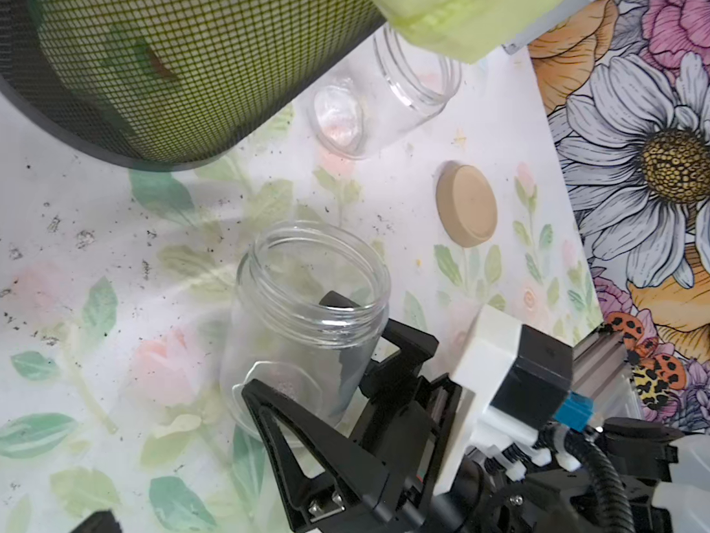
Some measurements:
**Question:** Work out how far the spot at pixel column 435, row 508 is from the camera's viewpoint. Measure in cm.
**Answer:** Looks like 22.2 centimetres.

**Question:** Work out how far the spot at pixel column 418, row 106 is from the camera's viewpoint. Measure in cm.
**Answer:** Looks like 32.5 centimetres.

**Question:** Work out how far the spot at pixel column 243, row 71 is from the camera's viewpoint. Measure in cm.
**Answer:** Looks like 19.2 centimetres.

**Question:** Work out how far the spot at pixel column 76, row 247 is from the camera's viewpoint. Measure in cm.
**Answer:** Looks like 24.1 centimetres.

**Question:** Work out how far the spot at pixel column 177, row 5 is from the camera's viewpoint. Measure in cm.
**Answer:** Looks like 15.8 centimetres.

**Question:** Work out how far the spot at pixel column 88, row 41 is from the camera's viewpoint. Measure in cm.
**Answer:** Looks like 18.6 centimetres.

